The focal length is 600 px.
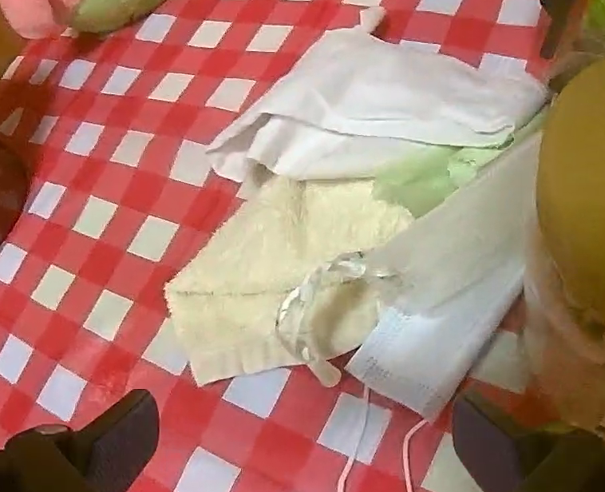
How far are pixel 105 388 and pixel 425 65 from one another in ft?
0.779

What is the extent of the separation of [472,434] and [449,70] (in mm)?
208

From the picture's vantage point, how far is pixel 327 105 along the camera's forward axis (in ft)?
0.890

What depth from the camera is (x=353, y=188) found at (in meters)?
0.269

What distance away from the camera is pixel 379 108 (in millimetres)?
266

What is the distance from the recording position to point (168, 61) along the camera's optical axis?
416mm

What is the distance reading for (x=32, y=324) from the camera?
1.126 feet

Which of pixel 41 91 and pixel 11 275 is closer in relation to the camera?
pixel 11 275

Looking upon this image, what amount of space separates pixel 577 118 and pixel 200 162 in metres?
0.252

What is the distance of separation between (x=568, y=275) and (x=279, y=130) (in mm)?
165

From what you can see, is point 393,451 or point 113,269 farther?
point 113,269

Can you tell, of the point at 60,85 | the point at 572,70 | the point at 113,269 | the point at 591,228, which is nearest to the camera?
the point at 591,228

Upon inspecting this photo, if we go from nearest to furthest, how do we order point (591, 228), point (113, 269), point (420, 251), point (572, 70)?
point (591, 228), point (420, 251), point (572, 70), point (113, 269)

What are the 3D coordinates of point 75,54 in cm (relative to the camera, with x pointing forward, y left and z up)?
(45.8, 19.0, 16.1)

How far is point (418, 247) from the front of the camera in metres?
0.235

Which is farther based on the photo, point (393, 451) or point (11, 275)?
point (11, 275)

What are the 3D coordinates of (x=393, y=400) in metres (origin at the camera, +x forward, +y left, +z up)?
(0.257, -0.040, -0.068)

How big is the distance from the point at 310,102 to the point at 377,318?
0.104 meters

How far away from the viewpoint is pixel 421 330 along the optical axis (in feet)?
0.826

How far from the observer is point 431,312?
0.818 feet

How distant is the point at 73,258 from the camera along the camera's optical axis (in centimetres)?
35.9

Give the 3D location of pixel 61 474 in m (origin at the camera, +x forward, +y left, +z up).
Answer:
(0.081, 0.037, -0.035)
